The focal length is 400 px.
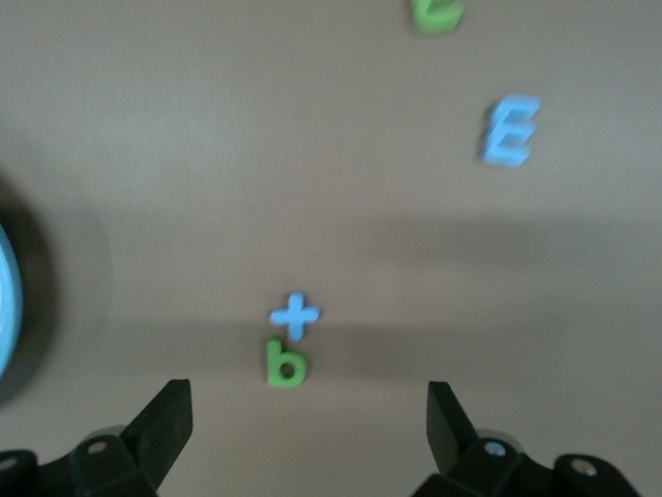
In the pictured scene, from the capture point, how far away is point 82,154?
242 mm

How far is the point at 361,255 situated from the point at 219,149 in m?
0.11

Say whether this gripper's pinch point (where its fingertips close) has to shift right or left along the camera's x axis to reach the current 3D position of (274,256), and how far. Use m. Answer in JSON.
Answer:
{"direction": "left", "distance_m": 0.027}

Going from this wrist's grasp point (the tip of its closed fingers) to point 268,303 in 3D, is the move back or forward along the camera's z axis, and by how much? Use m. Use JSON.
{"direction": "forward", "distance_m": 0.094}

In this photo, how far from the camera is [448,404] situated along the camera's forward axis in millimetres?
130

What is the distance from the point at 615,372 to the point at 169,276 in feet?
0.99

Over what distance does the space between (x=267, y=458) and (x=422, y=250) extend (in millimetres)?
178

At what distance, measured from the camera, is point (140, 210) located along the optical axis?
0.813 feet

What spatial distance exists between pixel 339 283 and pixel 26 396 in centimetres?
22.3

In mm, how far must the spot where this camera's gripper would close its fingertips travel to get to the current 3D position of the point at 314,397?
111

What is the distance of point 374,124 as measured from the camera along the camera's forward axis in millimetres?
241

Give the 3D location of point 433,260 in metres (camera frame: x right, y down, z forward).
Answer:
(0.063, 0.005, 0.255)

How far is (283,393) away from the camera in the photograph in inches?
10.59

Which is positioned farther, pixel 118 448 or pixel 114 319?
pixel 114 319

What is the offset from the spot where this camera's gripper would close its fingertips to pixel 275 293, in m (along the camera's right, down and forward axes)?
(-0.027, -0.036, 0.093)

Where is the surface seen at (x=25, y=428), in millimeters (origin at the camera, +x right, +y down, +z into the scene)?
(-209, 119, 270)

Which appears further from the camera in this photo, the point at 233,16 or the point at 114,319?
the point at 114,319

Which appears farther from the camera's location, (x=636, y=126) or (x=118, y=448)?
(x=636, y=126)

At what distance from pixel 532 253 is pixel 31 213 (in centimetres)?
31.5

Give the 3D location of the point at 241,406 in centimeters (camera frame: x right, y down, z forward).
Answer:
(-6.3, 10.4, 27.0)

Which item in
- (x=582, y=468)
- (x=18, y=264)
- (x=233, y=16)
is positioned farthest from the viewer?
(x=18, y=264)

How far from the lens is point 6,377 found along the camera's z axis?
10.36 inches

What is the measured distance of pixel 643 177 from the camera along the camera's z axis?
24.8cm

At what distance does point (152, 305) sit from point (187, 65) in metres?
0.15

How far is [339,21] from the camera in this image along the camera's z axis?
23.2 cm

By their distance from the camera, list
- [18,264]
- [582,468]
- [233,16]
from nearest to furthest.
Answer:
[582,468] < [233,16] < [18,264]

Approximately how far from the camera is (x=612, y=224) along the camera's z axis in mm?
252
